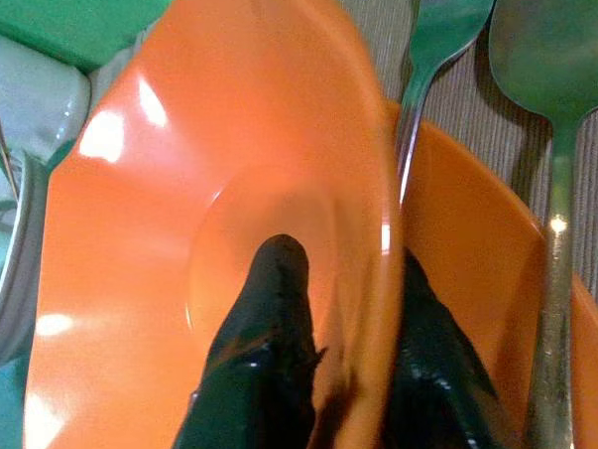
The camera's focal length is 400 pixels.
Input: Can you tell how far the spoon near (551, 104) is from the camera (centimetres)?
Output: 10.1
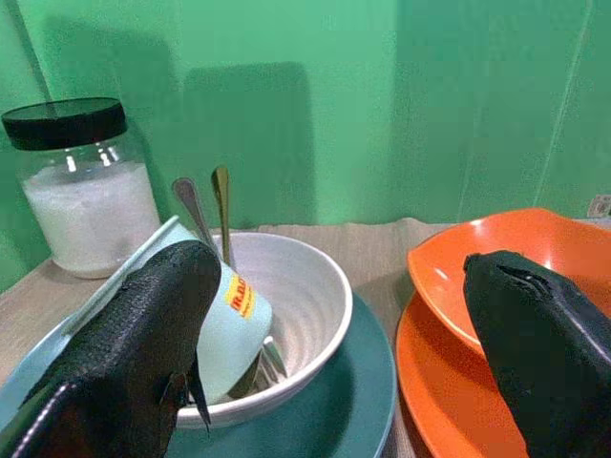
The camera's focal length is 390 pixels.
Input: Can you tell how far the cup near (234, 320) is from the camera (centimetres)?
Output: 20.3
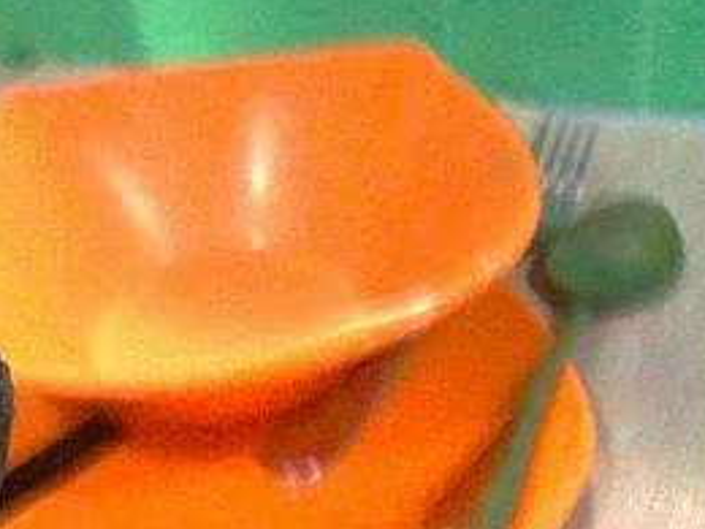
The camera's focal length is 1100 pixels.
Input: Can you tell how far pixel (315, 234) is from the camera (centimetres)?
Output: 37.8
